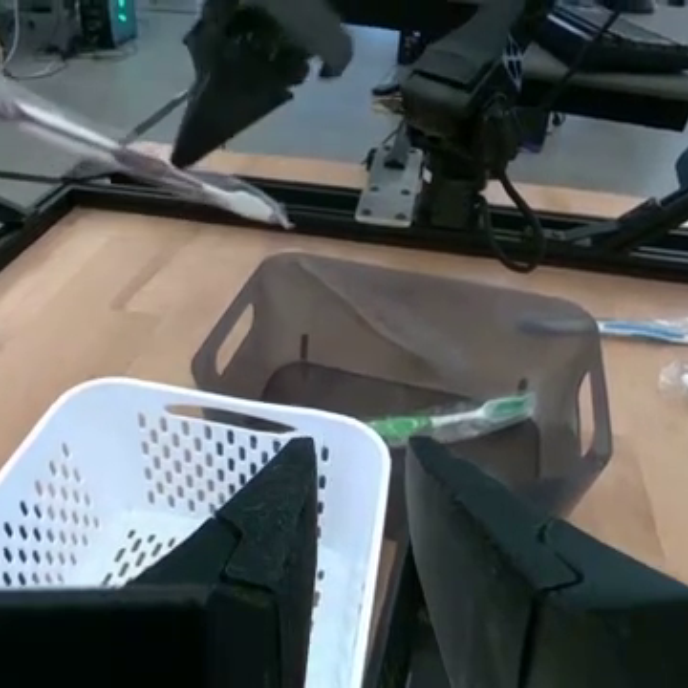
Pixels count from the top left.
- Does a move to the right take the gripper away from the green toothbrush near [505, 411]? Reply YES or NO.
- NO
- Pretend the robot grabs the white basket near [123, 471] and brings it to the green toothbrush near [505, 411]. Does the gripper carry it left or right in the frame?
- Right
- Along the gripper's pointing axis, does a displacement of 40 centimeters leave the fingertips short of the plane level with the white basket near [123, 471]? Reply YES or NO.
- NO
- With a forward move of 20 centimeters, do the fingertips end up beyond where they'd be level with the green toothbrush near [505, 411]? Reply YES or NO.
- NO
